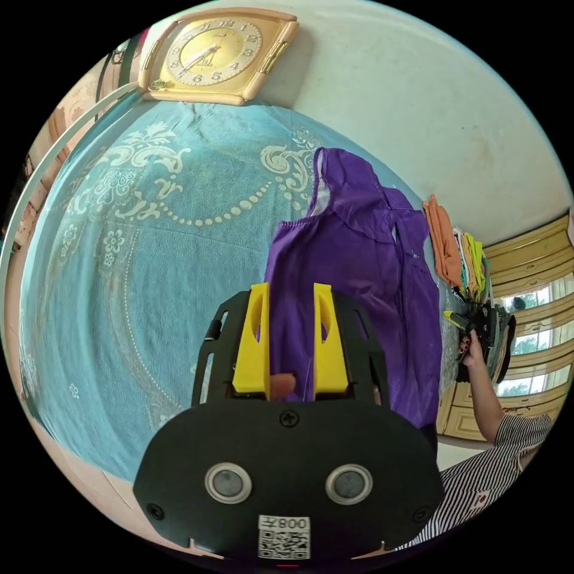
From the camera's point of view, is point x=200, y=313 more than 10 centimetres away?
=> Yes
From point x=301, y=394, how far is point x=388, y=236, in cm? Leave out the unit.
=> 43
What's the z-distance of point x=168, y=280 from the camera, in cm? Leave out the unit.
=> 20
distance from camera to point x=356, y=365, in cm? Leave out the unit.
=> 7
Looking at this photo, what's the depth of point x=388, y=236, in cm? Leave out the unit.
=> 39
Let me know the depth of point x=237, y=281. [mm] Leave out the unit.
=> 241
